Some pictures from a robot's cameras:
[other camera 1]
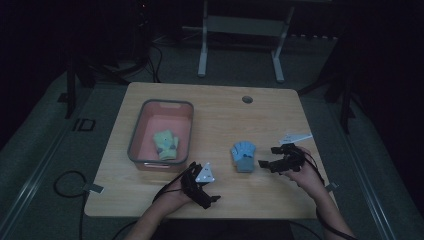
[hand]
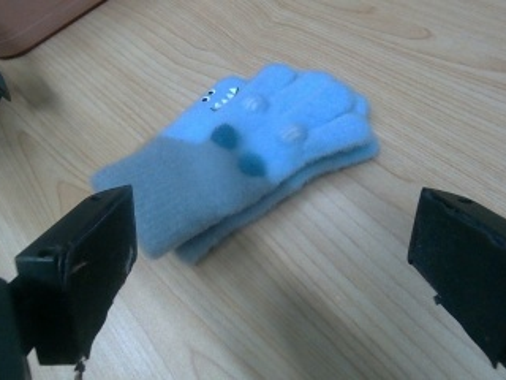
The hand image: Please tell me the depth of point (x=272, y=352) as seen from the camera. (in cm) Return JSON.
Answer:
{"value_cm": 14.4}
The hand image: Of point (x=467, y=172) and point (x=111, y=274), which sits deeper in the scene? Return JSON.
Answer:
{"value": "point (x=467, y=172)"}
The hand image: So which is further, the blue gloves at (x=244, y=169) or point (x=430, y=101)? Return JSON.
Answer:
{"value": "point (x=430, y=101)"}
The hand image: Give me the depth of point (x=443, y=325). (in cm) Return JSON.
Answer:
{"value_cm": 14.1}
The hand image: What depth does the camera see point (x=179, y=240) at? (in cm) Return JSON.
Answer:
{"value_cm": 13.9}
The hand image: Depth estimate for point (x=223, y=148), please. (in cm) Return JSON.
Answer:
{"value_cm": 16.2}
